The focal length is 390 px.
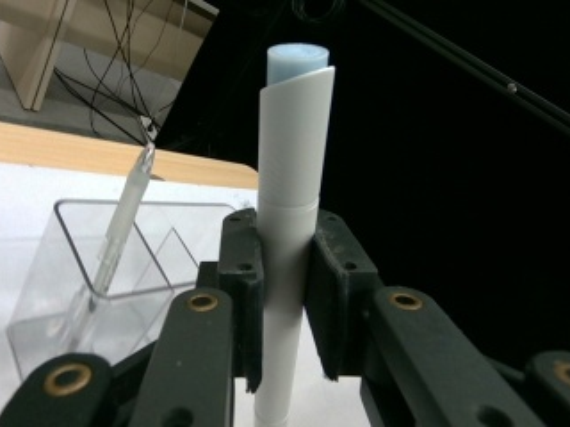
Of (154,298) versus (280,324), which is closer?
(280,324)

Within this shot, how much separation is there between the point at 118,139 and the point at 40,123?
1.118ft

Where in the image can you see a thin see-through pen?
(120, 232)

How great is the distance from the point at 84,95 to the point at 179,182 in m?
1.712

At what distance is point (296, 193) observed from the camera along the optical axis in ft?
0.282

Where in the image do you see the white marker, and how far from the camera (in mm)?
(289, 221), 89 mm

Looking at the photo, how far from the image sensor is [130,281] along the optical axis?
0.212 m

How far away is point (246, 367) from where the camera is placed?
78 millimetres

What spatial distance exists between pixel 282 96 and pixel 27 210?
0.299m

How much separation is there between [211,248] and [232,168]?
1.213 feet

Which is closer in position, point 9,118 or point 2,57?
point 9,118

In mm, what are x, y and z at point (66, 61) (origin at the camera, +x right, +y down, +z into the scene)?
(-1178, -825, 1963)

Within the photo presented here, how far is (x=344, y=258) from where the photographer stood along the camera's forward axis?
0.084 m

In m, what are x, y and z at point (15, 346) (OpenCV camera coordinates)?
(-0.156, 0.077, 0.207)

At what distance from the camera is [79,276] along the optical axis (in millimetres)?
159

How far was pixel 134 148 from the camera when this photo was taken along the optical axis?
1.659 feet

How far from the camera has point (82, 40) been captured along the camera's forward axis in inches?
58.22

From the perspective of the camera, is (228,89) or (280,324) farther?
(228,89)

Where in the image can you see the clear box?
(93, 285)

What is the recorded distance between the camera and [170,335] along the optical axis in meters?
0.060
